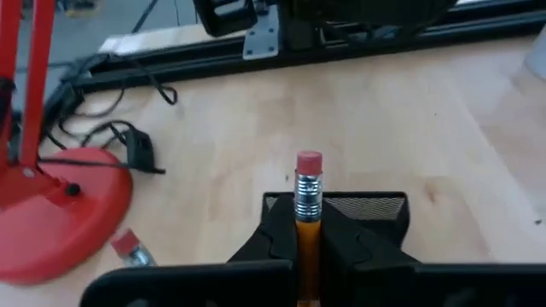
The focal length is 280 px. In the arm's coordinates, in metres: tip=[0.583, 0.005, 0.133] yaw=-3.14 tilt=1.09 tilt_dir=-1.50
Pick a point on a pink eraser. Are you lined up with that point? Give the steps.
Pink eraser: at (309, 162)
Where the gripper would land if it went straight down: (313, 297)
Offset right in the image ≈ 0.004 m
Offset up in the image ≈ -0.006 m (as if seen from straight overhead; perspective puts the point's pixel above the landing spot)
Image right, in the arm's axes = (cos(yaw), sin(yaw)) = (cos(-3.14), sin(-3.14)) = (-1.000, -0.002)
Image up, in the arm's axes = (-sin(yaw), cos(yaw)) = (0.002, -1.000)
Move = offset right × image right + offset up × image up = 0.004 × (-1.000, -0.002) + (-0.006) × (0.002, -1.000) = (-0.004, 0.006) m
New position = tip + move = (0.583, 0.005) + (-0.004, 0.006) = (0.579, 0.011) m
Length of the move = √((-0.004)² + 0.006²) = 0.007 m
Lined up (within 0.02 m)? 0.007 < 0.02, so yes
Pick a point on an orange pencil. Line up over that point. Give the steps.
Orange pencil: at (308, 209)
Where the gripper would land if it went straight down: (313, 297)
Offset right in the image ≈ 0.003 m
Offset up in the image ≈ -0.017 m (as if seen from straight overhead; perspective puts the point's pixel above the landing spot)
Image right, in the arm's axes = (cos(yaw), sin(yaw)) = (cos(-3.14), sin(-3.14)) = (-1.000, -0.002)
Image up, in the arm's axes = (-sin(yaw), cos(yaw)) = (0.002, -1.000)
Move = offset right × image right + offset up × image up = 0.003 × (-1.000, -0.002) + (-0.017) × (0.002, -1.000) = (-0.003, 0.017) m
New position = tip + move = (0.583, 0.005) + (-0.003, 0.017) = (0.580, 0.022) m
Length of the move = √((-0.003)² + 0.017²) = 0.017 m
Lined up before moving (within 0.02 m)? 0.017 < 0.02, so yes
